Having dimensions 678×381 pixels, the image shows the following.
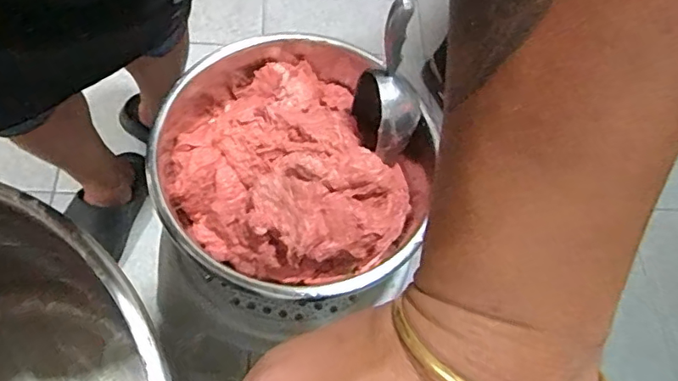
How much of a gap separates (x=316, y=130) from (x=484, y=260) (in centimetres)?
37.3

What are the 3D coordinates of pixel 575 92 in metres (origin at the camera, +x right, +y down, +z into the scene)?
(0.058, -0.024, 0.134)

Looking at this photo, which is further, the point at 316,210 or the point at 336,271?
the point at 336,271

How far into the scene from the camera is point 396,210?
532 millimetres

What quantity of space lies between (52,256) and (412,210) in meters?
0.43

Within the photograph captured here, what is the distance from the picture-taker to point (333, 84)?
584 millimetres

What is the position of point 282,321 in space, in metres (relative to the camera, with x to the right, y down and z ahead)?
(-0.056, 0.129, 0.530)

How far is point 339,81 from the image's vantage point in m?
0.58

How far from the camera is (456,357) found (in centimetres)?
15.8

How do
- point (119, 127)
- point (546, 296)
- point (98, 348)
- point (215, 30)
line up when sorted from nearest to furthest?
point (546, 296) < point (98, 348) < point (119, 127) < point (215, 30)

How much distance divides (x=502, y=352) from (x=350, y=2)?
135.7 cm

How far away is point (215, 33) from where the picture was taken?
1.23 metres

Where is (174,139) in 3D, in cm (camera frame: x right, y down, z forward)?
(-16.0, -4.9, 51.0)

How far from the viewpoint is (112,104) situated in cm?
107.1

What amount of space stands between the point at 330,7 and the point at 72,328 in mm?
1038

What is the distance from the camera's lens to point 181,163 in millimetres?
505

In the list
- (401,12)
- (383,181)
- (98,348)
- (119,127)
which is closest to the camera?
(401,12)

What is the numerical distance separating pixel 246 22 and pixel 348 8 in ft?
0.93

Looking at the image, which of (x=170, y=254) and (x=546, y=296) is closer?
(x=546, y=296)

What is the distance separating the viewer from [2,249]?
623 millimetres

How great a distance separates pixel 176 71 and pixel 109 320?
423 mm

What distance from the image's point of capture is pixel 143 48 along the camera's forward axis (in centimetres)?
55.6
